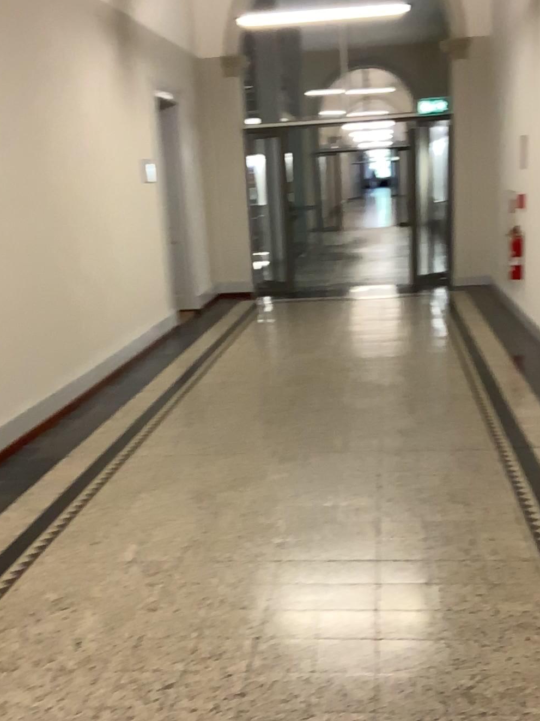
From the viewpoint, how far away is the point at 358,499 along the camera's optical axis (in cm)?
412

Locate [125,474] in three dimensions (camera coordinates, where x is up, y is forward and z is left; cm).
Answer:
(-61, 467, 77)

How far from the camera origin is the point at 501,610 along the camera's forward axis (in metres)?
2.99

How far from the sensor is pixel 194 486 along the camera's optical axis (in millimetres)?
4440

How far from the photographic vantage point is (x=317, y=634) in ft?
9.54

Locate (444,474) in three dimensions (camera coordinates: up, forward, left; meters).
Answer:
(-0.57, 4.36, -0.87)

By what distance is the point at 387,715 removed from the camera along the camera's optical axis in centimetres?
244

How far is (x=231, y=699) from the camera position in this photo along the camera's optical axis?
2.57 meters

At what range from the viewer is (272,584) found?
3294mm

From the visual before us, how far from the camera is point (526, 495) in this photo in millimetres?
4008

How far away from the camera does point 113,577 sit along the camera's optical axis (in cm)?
345
